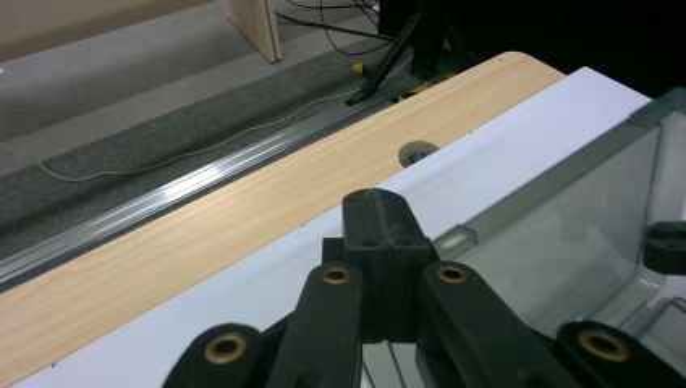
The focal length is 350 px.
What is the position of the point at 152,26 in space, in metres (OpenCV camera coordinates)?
(-1.043, -0.923, 1.922)

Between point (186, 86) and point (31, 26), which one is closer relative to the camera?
point (31, 26)

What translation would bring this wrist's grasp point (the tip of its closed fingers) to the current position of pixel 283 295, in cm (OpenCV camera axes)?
(-5.5, 7.1, 15.5)

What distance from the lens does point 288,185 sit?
35.9cm

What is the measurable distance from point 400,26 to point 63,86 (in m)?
1.552

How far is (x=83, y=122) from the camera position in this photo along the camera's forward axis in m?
1.459

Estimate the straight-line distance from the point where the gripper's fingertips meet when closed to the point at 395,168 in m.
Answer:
0.260

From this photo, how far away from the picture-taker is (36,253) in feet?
3.430

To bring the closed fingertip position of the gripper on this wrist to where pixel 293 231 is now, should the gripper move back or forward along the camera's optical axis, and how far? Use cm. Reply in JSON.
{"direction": "forward", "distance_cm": 18.8}

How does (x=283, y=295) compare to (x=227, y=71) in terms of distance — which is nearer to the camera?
(x=283, y=295)

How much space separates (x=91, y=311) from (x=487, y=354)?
0.337 metres

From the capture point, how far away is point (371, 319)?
0.278 ft

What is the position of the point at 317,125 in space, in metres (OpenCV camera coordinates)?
(-0.090, -0.259, 1.336)

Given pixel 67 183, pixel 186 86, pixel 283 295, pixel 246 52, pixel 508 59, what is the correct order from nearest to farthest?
pixel 283 295 < pixel 508 59 < pixel 67 183 < pixel 186 86 < pixel 246 52

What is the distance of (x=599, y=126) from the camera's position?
361 millimetres

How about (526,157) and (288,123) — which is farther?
(288,123)

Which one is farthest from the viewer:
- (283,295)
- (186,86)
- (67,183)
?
(186,86)

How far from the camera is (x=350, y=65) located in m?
1.629

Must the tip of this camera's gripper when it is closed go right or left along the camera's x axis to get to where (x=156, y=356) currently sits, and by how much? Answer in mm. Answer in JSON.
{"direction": "left", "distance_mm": 141}

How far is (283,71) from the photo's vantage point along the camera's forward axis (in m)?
1.618

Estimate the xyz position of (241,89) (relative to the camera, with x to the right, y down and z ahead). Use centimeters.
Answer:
(-44.1, -46.0, 155.0)

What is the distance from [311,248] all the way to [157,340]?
13.0 centimetres

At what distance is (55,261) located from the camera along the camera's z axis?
40.37 inches

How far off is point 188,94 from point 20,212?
74.6 centimetres

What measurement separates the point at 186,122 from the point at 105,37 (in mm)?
945

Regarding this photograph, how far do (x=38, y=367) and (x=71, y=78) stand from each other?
1869 millimetres

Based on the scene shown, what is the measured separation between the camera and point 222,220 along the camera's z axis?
1.104 ft
